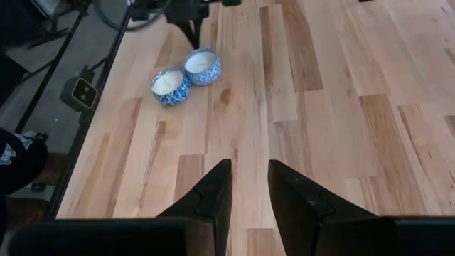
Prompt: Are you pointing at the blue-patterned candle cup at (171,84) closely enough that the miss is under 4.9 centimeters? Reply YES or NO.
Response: NO.

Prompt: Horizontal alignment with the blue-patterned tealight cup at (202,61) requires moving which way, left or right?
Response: left

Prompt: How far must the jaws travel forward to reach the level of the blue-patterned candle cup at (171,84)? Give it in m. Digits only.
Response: 0.279

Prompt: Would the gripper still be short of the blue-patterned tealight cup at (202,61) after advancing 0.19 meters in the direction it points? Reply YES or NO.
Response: YES.

